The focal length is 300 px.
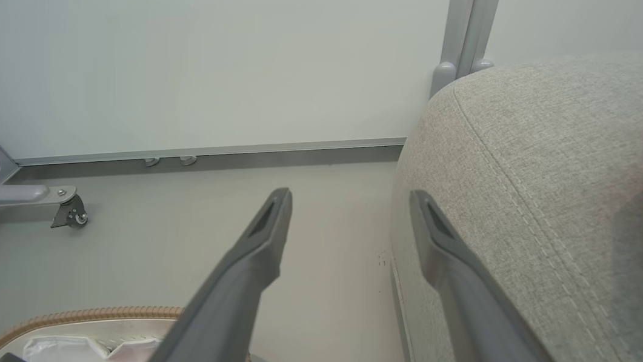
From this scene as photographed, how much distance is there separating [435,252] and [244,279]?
0.168 ft

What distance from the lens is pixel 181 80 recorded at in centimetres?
54.6

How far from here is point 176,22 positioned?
18.89 inches

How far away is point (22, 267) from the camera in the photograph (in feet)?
1.84

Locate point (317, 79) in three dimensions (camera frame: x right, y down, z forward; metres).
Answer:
(-0.006, -0.183, 0.537)

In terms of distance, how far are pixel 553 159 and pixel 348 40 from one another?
40.6 cm

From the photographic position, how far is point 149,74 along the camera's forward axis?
540 millimetres

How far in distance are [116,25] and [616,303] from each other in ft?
2.17

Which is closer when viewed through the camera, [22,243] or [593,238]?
[593,238]

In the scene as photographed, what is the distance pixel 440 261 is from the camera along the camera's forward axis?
0.264ft

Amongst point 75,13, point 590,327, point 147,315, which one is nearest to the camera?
point 590,327

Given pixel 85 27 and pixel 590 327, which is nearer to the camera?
pixel 590 327

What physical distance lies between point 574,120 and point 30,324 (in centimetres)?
52.2

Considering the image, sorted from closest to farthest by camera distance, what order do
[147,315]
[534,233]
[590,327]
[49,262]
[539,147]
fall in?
1. [590,327]
2. [534,233]
3. [539,147]
4. [147,315]
5. [49,262]

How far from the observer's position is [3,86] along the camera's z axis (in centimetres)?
56.0

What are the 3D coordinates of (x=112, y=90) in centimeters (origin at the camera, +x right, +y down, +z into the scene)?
(-38.9, -16.9, 56.4)

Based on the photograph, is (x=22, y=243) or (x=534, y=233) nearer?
(x=534, y=233)

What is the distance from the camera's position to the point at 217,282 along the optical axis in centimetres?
7.3

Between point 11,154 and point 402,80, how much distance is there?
0.86m

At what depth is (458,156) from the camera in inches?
8.40

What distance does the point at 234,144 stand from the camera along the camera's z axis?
63.9cm

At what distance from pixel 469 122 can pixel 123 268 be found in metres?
0.59

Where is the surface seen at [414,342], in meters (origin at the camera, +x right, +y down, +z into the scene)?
(0.083, 0.144, 0.263)
